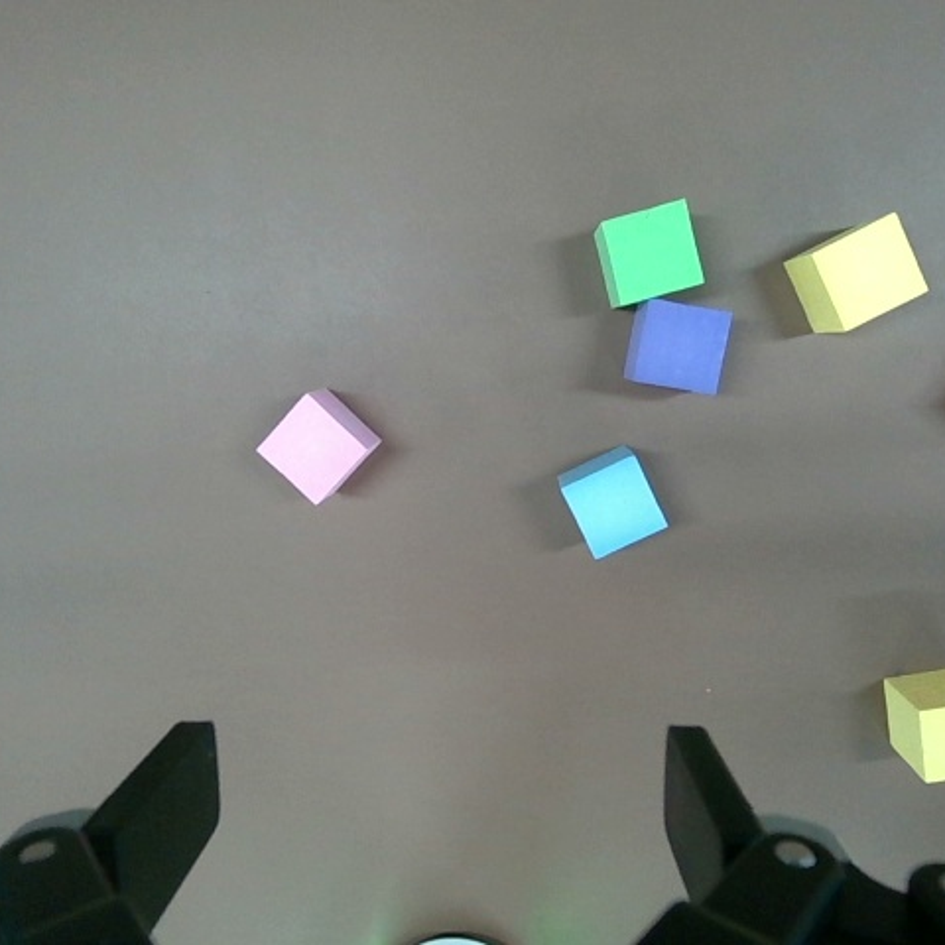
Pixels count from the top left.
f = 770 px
If I want a cropped picture showing the blue block seen at (611, 501) without the pink block seen at (321, 441), should I cut from the left or right side? -> left
Imagine showing someone this image flipped left-to-right; which object would they see farther right, the blue block seen at (611, 501) or the pink block seen at (321, 441)? -> the pink block
